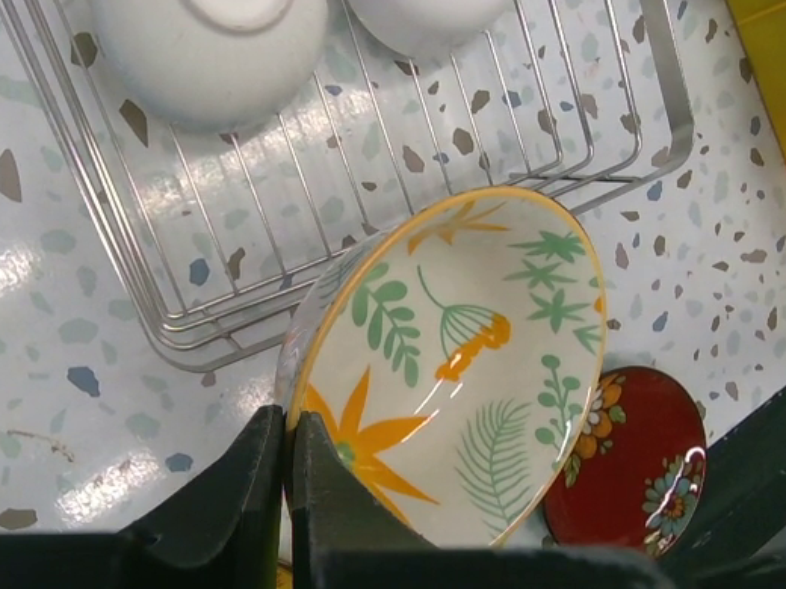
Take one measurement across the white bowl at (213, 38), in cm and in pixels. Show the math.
True size ≈ 10.6 cm
Edge pixels: (100, 43), (324, 43)
Size in the image = 324 - 100 = 224 px
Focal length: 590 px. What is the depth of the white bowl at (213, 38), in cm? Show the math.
Depth = focal length * true size / size in the image = 590 * 10.6 / 224 = 27.9 cm
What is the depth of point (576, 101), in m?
0.42
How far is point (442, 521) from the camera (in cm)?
19.7
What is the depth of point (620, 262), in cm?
45.0
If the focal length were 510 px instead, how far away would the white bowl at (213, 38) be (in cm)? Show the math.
Depth = focal length * true size / size in the image = 510 * 10.6 / 224 = 24.1 cm
